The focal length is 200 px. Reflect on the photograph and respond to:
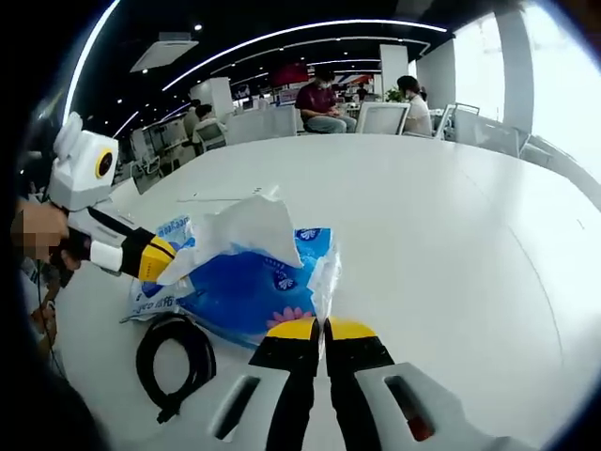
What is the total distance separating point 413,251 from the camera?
228 millimetres

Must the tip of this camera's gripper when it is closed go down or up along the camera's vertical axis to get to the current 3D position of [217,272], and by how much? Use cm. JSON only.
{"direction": "up", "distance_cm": 2.5}

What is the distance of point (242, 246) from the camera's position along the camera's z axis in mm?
113

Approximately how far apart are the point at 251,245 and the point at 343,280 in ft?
0.409

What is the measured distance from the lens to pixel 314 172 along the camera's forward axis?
46.4 centimetres

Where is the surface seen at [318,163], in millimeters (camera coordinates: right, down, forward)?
(1, -179, 519)

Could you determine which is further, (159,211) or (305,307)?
(159,211)

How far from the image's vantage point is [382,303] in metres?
0.178

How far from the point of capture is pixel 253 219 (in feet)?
0.360

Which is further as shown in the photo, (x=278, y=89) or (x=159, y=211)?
(x=278, y=89)

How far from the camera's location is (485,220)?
25.8 cm

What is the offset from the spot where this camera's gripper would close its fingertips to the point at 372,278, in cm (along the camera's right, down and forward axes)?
(4.7, -0.2, 7.7)

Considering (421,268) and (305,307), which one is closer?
(305,307)

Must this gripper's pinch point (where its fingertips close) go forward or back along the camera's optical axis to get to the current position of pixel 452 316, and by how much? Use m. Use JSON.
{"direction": "forward", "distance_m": 0.023}

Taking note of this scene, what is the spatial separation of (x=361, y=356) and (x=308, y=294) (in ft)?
0.197

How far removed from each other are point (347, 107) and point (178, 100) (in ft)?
15.415

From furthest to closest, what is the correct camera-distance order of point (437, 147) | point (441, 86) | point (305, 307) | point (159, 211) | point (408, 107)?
1. point (441, 86)
2. point (408, 107)
3. point (437, 147)
4. point (159, 211)
5. point (305, 307)

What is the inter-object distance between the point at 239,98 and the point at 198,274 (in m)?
4.033

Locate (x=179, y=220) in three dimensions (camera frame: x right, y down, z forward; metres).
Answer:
(-0.257, -0.016, 0.302)

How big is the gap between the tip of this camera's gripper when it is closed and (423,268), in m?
0.135

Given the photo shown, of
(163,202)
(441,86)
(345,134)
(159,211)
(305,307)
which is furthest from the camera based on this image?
(441,86)

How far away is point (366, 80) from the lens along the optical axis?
160.16 inches

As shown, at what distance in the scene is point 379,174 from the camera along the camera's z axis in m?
0.425

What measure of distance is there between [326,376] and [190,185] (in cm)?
64.4

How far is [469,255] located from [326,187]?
28.5cm

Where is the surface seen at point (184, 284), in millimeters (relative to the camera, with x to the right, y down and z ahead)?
(-106, 44, 127)

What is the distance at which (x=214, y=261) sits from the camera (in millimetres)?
122
